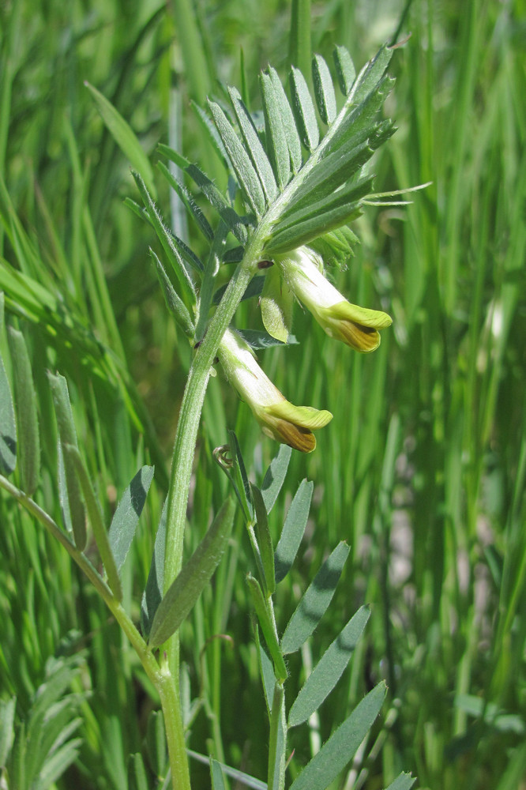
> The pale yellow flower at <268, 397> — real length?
around 2.2 centimeters
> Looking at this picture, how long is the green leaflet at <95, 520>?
close to 2.4 centimeters
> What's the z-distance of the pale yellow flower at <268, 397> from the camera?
Somewhere near 16.8 centimeters.
